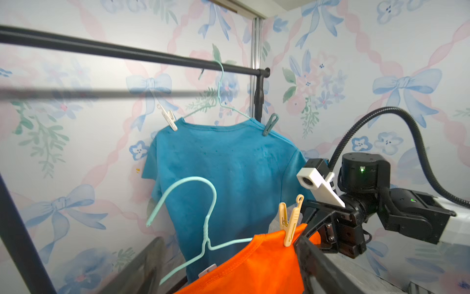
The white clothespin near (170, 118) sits 17.9 inches from the camera.
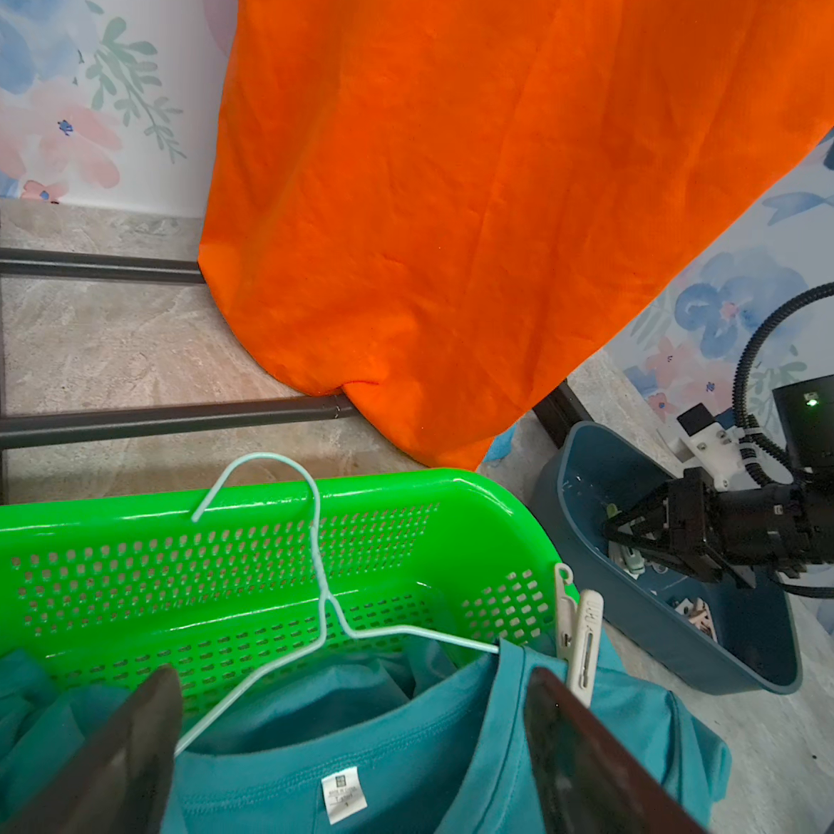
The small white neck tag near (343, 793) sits 9.1 inches from the camera.
